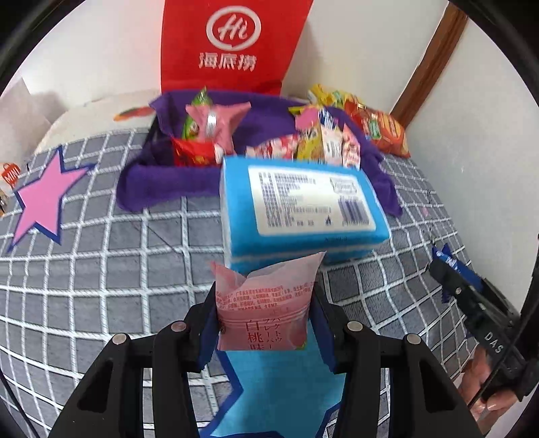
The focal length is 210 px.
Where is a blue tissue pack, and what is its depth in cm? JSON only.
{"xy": [283, 210], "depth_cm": 15.5}
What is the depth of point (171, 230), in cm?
18.4
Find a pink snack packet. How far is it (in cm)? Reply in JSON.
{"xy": [262, 311], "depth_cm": 9.0}
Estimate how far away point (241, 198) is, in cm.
15.1
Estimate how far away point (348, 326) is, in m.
0.073
